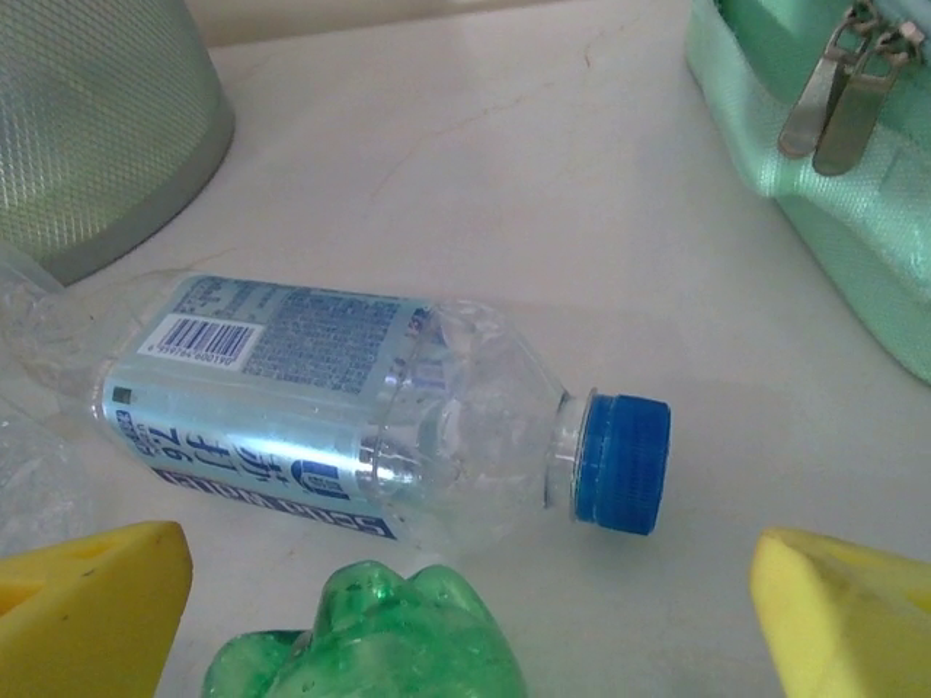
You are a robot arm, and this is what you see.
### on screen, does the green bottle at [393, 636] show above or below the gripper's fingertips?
Below

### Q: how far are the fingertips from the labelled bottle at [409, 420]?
About 4.0 cm

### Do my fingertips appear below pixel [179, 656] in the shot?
No

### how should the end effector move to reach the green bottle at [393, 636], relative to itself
Left: 1.4 cm / down: 1.8 cm / back: 0.2 cm

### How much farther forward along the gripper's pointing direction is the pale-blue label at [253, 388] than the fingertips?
About 4.8 cm

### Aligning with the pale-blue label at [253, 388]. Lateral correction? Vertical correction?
Left: 5.2 cm / up: 0.3 cm

